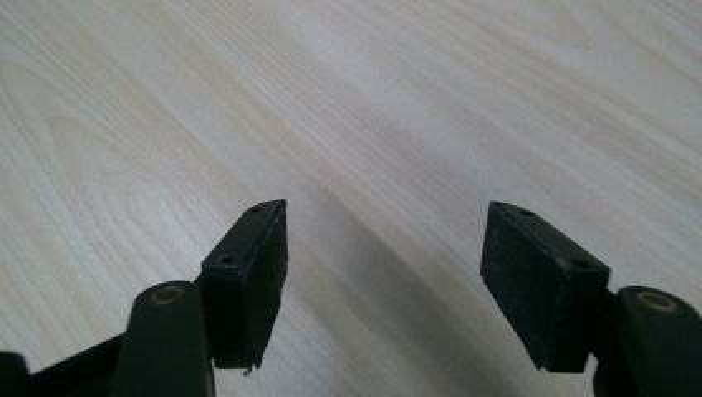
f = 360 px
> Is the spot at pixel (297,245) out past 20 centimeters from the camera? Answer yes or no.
No.
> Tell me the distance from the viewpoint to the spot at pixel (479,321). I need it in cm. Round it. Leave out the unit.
12
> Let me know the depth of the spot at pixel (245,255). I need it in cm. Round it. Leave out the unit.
7
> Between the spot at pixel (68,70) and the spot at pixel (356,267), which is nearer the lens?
spot at pixel (356,267)
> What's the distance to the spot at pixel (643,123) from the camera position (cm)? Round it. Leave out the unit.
13
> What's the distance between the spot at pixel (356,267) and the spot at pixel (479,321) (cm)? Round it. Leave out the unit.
5
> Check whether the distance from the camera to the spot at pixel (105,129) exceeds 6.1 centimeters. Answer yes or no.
Yes.
